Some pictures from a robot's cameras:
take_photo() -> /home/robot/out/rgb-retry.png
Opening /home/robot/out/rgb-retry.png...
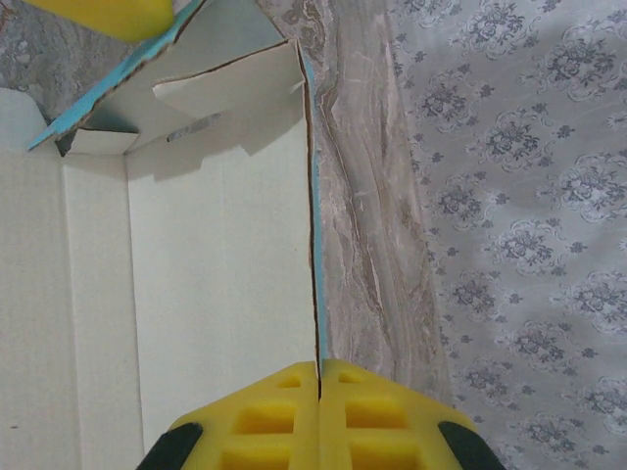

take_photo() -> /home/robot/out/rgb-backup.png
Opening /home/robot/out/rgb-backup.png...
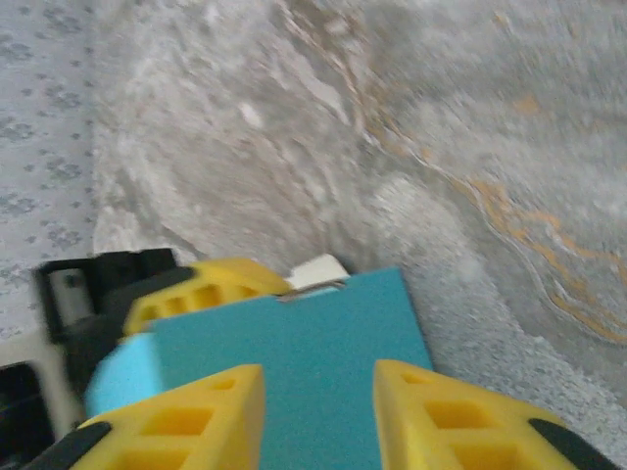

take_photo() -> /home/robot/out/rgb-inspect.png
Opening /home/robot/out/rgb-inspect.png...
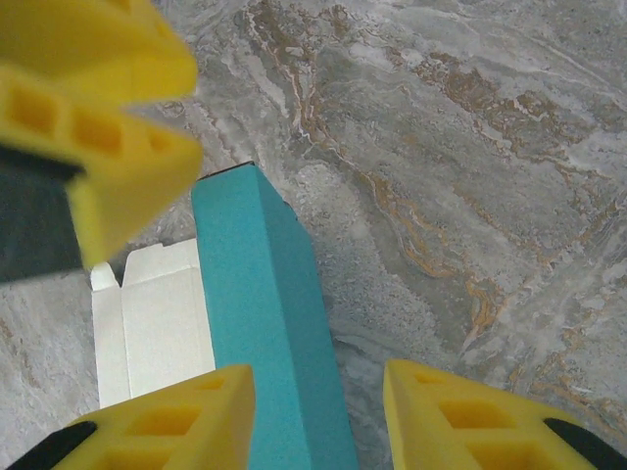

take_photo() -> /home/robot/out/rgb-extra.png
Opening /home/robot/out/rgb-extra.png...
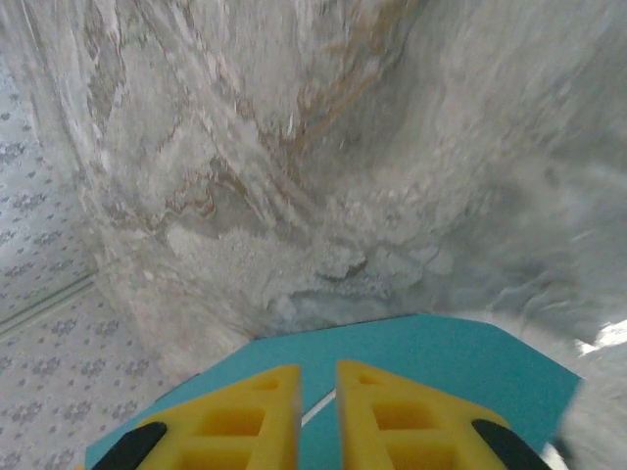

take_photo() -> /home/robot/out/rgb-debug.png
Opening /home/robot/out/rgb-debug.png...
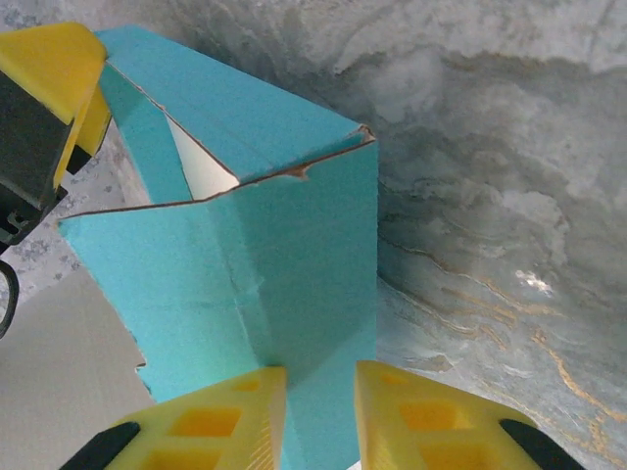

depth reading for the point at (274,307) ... 8cm
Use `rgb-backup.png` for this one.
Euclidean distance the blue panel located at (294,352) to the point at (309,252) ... 13cm
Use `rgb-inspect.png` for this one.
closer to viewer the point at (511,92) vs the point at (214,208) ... the point at (214,208)
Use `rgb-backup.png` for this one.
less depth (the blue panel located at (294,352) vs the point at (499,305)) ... the blue panel located at (294,352)
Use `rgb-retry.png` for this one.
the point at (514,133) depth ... 39cm
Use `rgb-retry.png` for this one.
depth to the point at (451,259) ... 47cm
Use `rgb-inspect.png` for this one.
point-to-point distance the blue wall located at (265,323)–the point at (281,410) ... 3cm
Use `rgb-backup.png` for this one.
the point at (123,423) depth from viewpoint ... 6cm
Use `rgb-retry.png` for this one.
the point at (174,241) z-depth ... 15cm
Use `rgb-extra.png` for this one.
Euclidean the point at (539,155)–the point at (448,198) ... 3cm
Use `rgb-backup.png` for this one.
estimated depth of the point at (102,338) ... 15cm
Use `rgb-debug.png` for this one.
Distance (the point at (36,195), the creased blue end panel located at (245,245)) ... 12cm
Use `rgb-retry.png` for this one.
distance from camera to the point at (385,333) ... 38cm
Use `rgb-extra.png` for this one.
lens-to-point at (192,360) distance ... 52cm
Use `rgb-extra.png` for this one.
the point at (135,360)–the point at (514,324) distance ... 88cm
